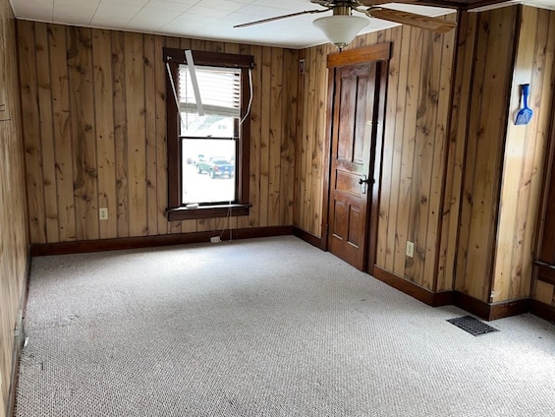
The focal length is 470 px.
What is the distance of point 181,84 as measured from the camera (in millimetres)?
4840

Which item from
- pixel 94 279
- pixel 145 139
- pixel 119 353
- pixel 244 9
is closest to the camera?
pixel 119 353

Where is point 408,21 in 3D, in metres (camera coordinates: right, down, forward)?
(0.65, -0.94, 2.29)

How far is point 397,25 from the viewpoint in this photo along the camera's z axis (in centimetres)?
375

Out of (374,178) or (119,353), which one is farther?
(374,178)

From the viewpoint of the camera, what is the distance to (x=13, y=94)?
3.51 meters

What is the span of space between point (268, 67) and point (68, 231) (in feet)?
8.92

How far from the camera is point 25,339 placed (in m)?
2.87

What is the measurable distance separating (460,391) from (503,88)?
2.00 meters

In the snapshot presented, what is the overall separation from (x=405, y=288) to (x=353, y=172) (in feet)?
3.98

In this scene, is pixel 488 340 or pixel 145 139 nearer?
pixel 488 340

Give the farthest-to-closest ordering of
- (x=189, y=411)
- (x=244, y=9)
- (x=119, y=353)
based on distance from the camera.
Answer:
(x=244, y=9)
(x=119, y=353)
(x=189, y=411)

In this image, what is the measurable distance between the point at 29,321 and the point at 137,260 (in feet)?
4.67

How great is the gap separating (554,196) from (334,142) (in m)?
2.06

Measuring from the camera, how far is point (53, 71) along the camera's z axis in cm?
435

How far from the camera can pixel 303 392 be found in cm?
243

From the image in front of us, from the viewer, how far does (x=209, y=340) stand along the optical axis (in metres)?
2.97

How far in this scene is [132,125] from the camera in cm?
471

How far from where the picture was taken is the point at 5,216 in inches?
98.1

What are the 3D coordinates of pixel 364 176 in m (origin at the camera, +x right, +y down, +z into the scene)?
(0.80, -0.29, 4.25)

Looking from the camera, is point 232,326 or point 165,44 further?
point 165,44

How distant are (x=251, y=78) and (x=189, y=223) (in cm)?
175

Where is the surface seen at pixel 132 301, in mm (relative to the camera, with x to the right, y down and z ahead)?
(-1092, 697, 3550)
